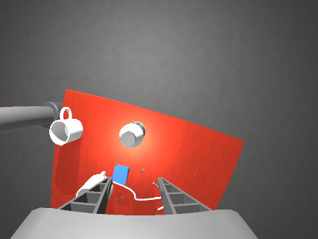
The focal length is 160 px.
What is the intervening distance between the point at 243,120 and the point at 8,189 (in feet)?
7.739

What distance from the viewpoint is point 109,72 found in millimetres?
1062

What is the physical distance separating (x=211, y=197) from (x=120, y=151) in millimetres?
339

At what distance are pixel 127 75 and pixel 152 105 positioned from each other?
0.888 feet

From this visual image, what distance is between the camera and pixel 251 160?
43.98 inches

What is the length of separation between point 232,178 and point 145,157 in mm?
960

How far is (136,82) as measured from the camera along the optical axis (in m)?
1.071

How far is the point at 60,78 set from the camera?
41.33 inches

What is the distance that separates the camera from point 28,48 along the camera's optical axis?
102.5cm

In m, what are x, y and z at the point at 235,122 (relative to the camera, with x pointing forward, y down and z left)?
(1.101, 0.005, -0.568)

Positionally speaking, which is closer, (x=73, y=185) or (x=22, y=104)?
(x=73, y=185)

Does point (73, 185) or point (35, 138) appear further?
point (35, 138)

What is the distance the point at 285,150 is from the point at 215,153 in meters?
1.174

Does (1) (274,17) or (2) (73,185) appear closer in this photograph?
(2) (73,185)

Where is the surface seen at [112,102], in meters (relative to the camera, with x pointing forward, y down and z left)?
(0.461, -0.051, 0.137)

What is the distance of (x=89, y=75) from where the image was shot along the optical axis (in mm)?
1058

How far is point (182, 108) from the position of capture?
3.563 feet

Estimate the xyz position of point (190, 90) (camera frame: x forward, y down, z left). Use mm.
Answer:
(1084, -196, -220)

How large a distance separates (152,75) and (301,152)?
156.0 centimetres

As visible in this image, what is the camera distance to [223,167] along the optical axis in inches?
18.85

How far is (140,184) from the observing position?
1.551 ft
